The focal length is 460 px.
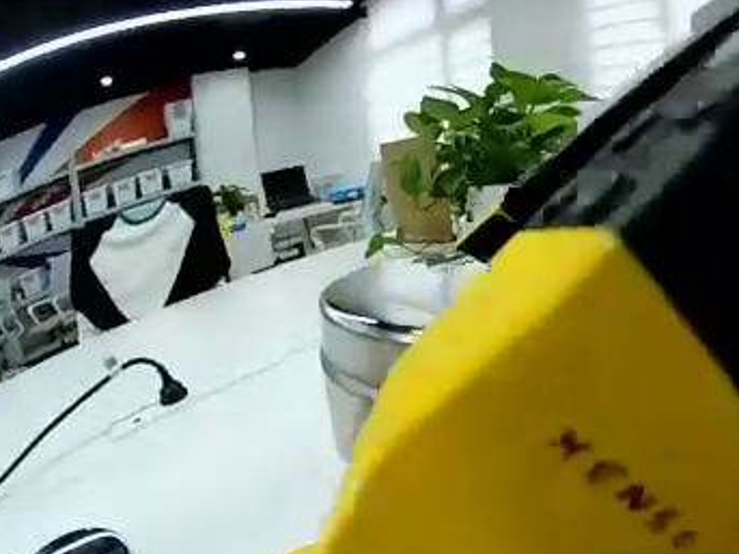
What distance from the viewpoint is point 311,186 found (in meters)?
3.85

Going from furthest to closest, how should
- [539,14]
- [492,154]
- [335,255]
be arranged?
[539,14] > [335,255] > [492,154]

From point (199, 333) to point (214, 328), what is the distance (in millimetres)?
30

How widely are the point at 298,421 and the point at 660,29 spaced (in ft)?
8.18

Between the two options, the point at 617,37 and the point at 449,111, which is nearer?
the point at 449,111

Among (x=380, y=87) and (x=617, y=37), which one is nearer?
(x=617, y=37)

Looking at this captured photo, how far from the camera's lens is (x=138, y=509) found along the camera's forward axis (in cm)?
28.8

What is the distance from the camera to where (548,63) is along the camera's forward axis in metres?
2.45

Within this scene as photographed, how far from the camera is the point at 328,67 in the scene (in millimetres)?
4877

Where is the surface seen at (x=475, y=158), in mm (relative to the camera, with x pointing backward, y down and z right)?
(-792, -218, 182)

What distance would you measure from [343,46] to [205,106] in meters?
1.71

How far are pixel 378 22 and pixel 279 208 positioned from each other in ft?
6.90

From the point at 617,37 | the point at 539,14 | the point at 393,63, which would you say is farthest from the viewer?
the point at 393,63

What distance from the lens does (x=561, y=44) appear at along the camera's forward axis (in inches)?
91.66

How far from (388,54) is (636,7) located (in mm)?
2431

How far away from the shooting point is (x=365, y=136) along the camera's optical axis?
14.657ft

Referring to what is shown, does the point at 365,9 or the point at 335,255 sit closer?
the point at 335,255

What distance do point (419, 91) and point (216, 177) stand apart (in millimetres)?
2560

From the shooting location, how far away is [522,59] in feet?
8.57

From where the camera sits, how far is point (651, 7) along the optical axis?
5.760 ft

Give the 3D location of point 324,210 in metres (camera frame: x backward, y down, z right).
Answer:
(-3.160, -0.465, -0.330)

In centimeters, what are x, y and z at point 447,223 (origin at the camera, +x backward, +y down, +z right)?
(-100.8, -12.2, 17.1)

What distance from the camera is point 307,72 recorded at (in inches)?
211.65
